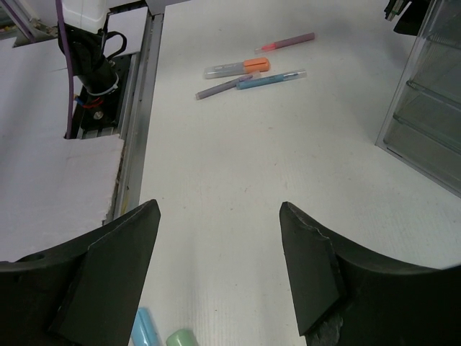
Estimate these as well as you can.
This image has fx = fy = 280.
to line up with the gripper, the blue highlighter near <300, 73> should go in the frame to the left.
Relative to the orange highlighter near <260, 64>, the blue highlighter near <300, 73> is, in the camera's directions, 6.5 centimetres right, 2.3 centimetres down and 1.9 centimetres back.
